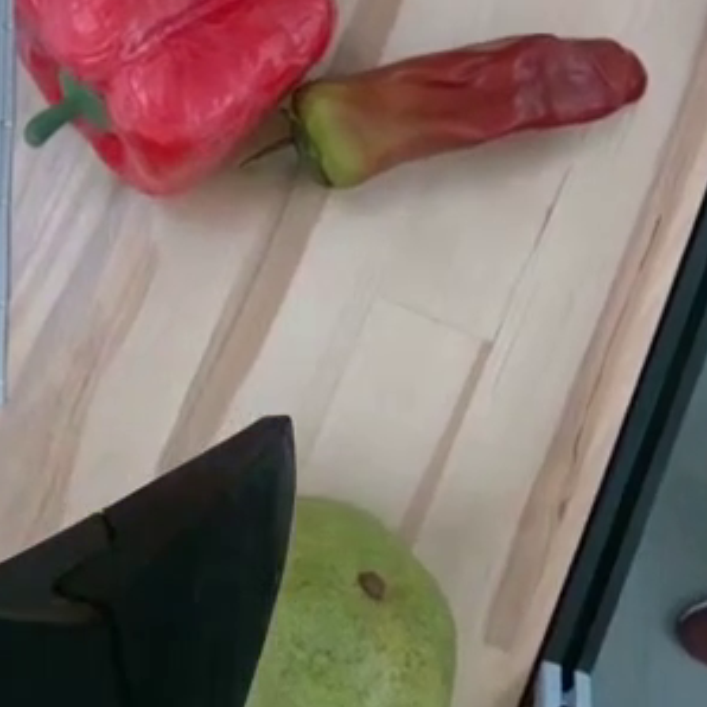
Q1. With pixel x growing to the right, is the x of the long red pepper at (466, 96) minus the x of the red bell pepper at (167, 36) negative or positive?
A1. Positive

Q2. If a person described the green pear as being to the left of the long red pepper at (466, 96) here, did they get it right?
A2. Yes

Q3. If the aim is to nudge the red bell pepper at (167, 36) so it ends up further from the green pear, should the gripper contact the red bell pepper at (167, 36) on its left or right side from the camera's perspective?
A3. Right

